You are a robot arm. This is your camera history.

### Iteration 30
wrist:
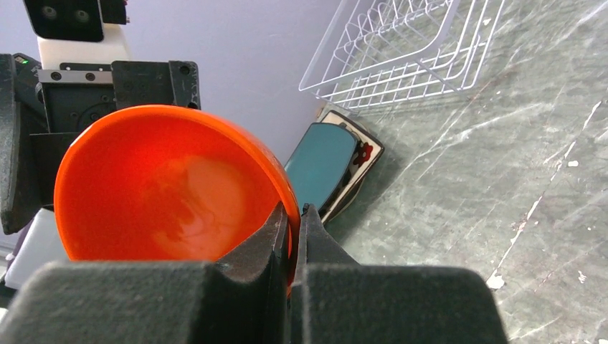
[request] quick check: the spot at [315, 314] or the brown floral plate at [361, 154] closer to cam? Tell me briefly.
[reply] the spot at [315, 314]
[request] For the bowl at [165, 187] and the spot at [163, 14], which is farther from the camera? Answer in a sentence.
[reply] The spot at [163, 14] is more distant.
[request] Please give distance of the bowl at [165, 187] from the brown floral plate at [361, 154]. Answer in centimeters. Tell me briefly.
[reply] Looks like 35.1 centimeters.

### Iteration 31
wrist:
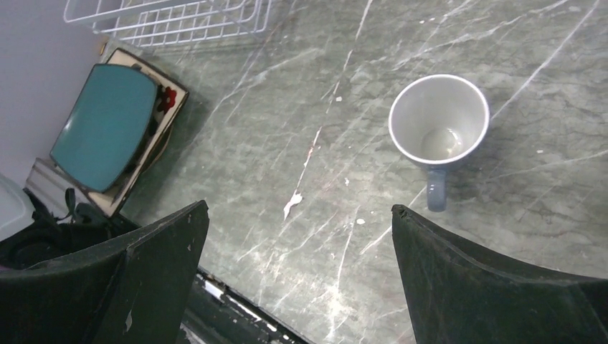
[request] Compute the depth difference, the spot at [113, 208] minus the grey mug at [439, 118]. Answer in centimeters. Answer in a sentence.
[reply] The spot at [113, 208] sits 13.9 centimeters further back.

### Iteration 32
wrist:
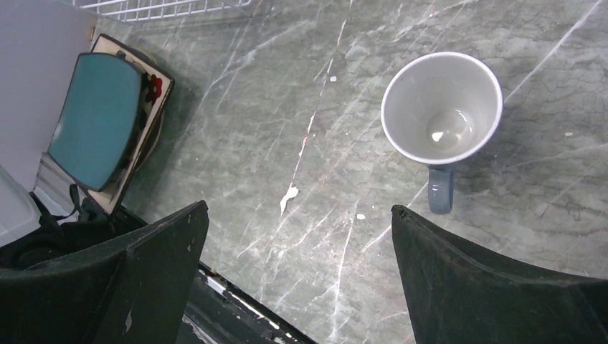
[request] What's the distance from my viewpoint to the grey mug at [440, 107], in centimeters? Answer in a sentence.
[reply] It's roughly 25.5 centimeters from the lens.
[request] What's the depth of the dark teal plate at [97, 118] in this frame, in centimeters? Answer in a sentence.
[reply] Its depth is about 43.8 centimeters.
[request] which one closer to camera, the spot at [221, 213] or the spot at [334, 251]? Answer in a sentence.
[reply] That's the spot at [334, 251].
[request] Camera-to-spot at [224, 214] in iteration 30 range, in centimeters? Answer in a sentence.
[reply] That's 16.4 centimeters.
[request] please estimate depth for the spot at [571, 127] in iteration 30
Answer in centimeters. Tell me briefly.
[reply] 28.6 centimeters from the camera.
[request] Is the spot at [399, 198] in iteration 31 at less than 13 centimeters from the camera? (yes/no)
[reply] no
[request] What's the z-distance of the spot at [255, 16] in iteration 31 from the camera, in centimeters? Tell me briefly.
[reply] Depth: 44.7 centimeters.
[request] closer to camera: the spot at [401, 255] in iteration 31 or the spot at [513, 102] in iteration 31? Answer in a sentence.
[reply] The spot at [401, 255] in iteration 31 sits closer.
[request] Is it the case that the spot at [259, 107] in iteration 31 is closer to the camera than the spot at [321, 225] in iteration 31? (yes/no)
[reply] no
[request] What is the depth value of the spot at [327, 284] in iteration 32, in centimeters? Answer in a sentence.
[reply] It's roughly 30.6 centimeters from the lens.
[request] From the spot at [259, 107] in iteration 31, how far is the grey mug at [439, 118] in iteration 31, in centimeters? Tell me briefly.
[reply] ~22.6 centimeters
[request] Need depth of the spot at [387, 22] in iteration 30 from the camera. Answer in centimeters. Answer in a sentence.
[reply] That's 66.5 centimeters.
